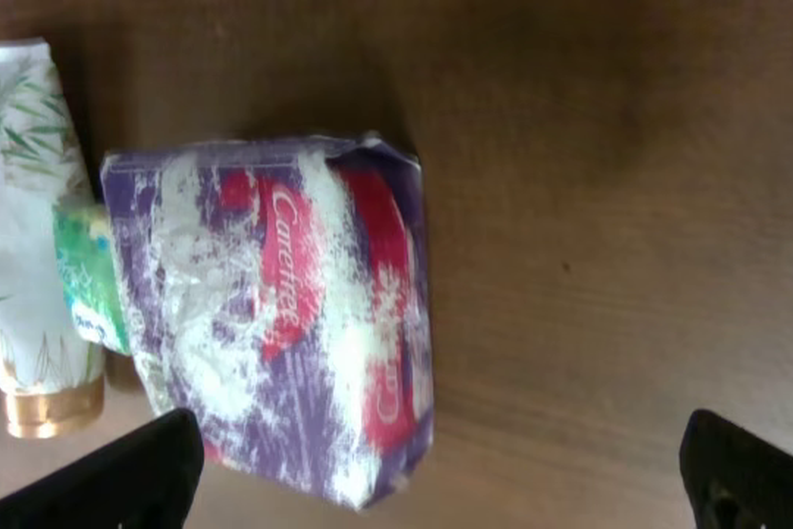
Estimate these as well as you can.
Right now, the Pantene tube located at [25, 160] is 26.7 cm from the gripper tips.
